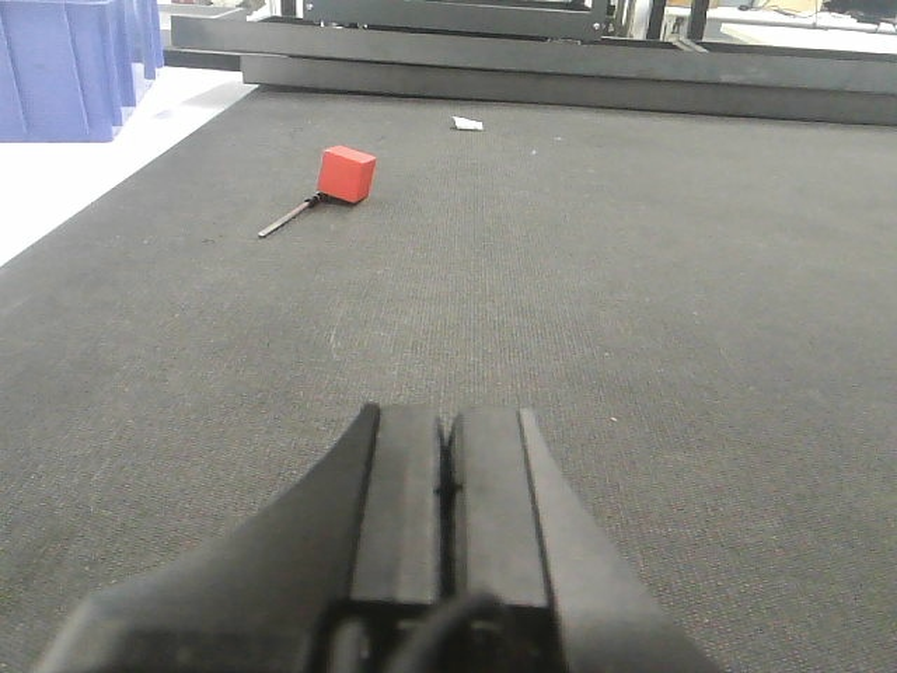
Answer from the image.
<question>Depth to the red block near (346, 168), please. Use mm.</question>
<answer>575 millimetres</answer>
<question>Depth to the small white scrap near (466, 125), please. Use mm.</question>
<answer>845 millimetres</answer>
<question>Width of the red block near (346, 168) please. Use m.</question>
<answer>0.044 metres</answer>
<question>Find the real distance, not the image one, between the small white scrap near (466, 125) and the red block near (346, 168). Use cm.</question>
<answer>31.1 centimetres</answer>
